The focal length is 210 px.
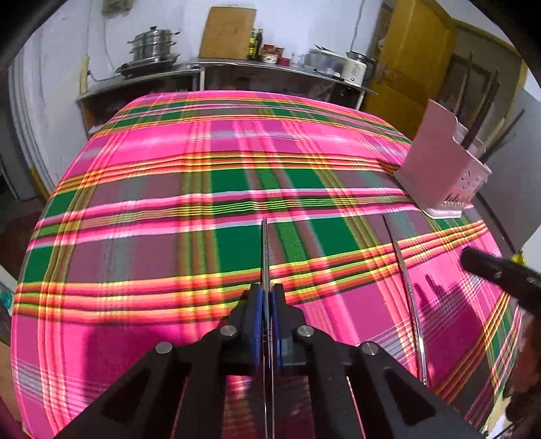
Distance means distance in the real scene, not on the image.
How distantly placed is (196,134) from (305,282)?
22.9 cm

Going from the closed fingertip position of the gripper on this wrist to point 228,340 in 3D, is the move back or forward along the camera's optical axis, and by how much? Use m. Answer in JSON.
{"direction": "back", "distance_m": 0.058}

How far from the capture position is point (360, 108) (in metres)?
1.246

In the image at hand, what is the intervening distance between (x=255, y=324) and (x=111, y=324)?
3.81 inches

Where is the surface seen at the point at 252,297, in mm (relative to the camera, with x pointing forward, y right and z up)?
(105, -8, -32)

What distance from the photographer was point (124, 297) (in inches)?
4.27

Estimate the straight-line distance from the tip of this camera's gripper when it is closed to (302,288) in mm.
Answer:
24

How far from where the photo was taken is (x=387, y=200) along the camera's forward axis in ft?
0.722

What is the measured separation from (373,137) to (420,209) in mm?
214

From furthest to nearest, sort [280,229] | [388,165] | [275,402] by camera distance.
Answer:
[388,165], [280,229], [275,402]

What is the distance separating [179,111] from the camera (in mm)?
295

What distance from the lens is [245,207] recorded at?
173mm

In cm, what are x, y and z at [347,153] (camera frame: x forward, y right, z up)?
(27.3, 11.7, 12.2)

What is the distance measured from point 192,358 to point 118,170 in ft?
0.708

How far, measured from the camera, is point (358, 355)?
6.1 centimetres

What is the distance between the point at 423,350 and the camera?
11.2 cm

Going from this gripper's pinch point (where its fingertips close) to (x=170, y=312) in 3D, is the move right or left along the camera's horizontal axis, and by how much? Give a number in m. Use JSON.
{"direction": "left", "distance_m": 0.060}

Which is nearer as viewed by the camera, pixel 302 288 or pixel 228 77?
pixel 302 288

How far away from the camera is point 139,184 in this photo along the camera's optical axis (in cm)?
17.0

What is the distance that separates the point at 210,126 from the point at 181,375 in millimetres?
296

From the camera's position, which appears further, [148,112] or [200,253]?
[148,112]

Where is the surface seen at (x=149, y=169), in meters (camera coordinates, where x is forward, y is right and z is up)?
(0.185, -0.124, 0.070)

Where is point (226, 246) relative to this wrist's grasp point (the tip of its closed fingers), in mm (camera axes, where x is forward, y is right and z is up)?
(17, -29, 28)

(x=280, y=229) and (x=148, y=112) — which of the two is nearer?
(x=280, y=229)

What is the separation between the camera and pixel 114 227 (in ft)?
0.450

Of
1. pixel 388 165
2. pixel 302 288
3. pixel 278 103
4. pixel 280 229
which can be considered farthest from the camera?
pixel 278 103

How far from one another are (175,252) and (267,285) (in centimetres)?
6.8
